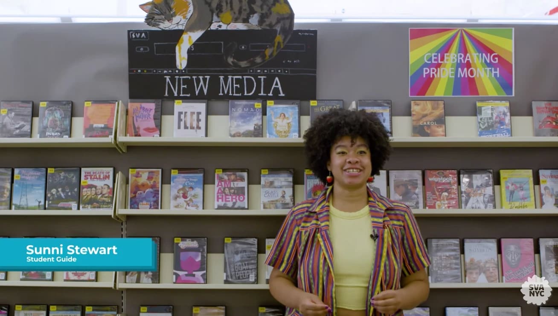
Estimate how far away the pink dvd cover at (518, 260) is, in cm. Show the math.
Opposite edges: (518, 238), (518, 282)
True size: about 28.5 cm
Apparent size = 282 - 238 = 44 px
Focal length: about 470 px
Depth = focal length * true size / apparent size = 470 * 28.5 / 44 = 304.4 cm
